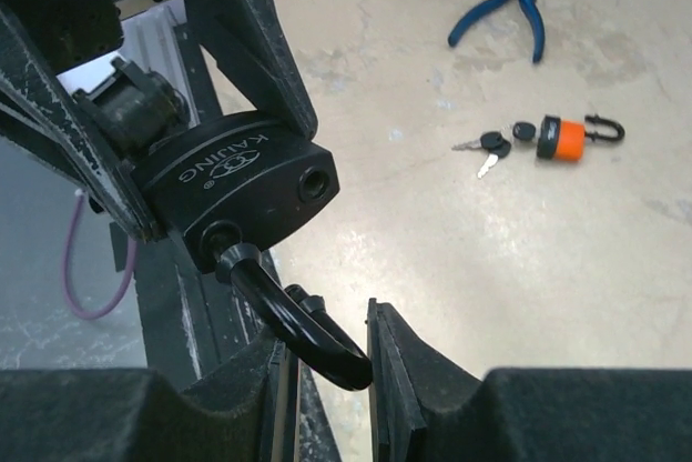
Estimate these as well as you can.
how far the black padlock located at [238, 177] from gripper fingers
about 4.5 cm

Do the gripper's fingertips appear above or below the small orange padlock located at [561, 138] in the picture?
below

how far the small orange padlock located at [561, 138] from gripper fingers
about 42.5 cm

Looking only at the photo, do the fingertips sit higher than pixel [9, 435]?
yes

